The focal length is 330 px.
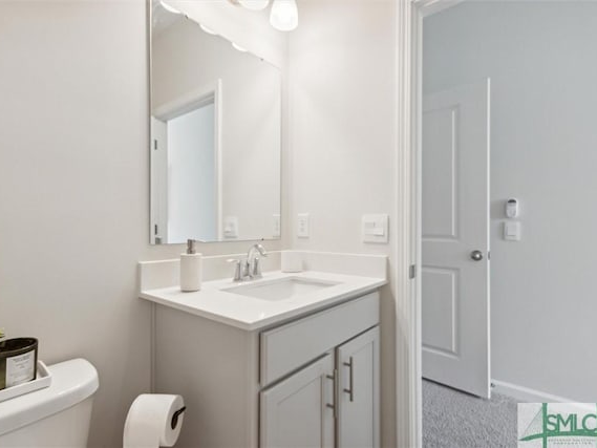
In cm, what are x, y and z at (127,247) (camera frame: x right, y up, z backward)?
(-57, -8, -110)

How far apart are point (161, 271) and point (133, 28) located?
2.78 feet

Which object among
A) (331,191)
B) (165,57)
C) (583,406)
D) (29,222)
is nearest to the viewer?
(29,222)

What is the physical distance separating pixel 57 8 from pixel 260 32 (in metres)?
0.87

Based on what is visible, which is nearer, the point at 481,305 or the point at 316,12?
the point at 316,12

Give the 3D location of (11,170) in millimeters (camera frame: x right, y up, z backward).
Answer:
(-766, 142, -866)

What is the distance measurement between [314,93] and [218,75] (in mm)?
467

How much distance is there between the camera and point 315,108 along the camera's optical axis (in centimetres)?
162

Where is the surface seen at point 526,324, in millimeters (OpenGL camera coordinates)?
(1365, -605, -2041)

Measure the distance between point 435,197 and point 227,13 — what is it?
62.9 inches

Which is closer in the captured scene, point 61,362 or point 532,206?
point 61,362

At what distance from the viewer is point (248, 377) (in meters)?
0.84

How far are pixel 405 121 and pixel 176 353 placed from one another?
1200 mm

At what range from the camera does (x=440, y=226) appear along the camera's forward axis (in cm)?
217

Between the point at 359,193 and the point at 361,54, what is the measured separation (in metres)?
0.61

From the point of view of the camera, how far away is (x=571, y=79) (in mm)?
1899

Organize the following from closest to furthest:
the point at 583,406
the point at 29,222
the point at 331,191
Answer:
the point at 29,222, the point at 331,191, the point at 583,406

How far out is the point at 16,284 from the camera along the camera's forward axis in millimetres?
877

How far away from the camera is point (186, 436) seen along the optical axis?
100 cm

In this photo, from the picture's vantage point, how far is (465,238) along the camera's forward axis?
2.06 metres

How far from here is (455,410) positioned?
188 cm

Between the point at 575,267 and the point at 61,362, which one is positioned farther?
the point at 575,267

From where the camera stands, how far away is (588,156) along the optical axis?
1845 millimetres
